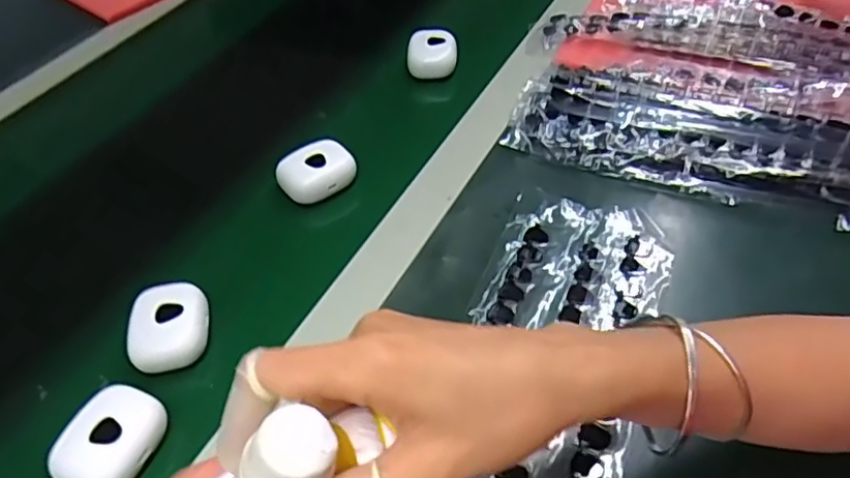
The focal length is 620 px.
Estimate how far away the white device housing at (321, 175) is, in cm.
48.8
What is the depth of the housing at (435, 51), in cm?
59.1
